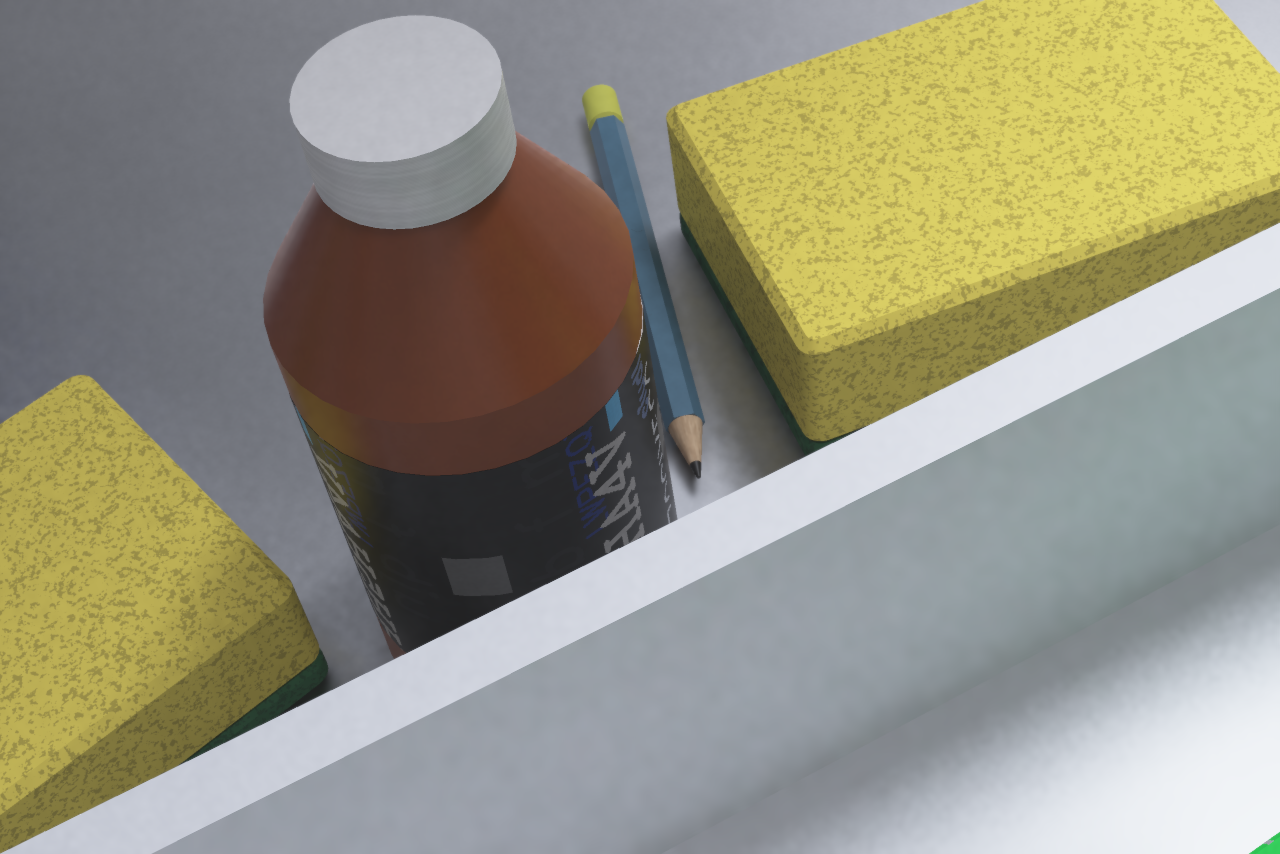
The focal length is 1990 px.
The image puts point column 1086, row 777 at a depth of 338 millimeters.
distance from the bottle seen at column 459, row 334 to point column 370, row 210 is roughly 22 millimeters
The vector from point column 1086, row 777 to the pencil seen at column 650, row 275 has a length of 140 millimeters.
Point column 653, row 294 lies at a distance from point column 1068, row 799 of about 137 millimeters.
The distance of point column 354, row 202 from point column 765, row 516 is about 74 millimeters.
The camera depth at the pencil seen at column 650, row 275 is 415 millimeters.
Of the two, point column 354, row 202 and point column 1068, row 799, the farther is point column 1068, row 799.
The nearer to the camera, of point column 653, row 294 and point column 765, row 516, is point column 765, row 516.
